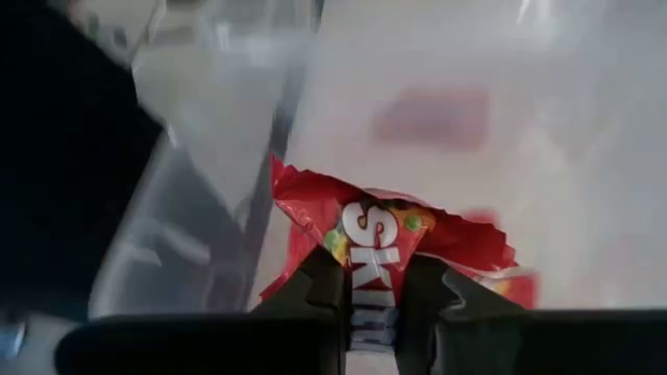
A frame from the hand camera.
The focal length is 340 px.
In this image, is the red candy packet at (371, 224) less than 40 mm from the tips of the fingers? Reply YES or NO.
YES
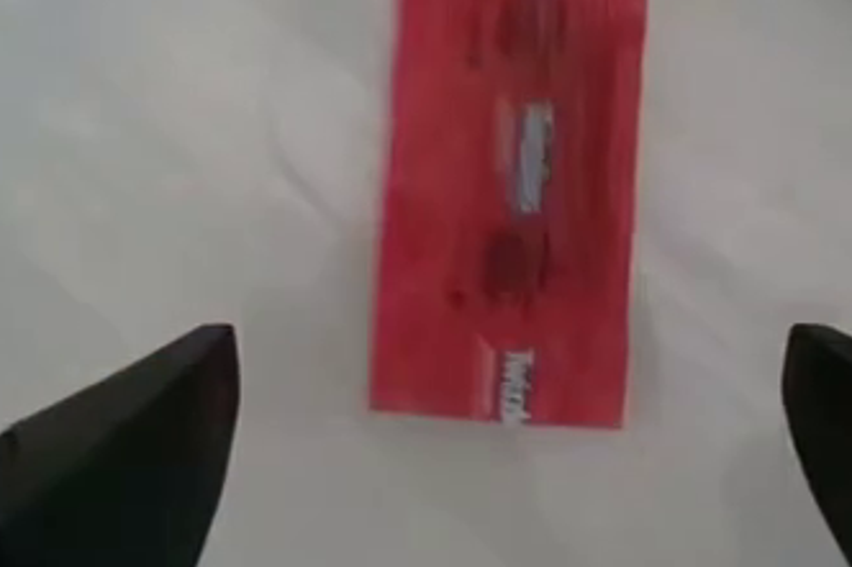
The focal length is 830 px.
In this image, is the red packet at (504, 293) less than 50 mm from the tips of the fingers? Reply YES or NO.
NO
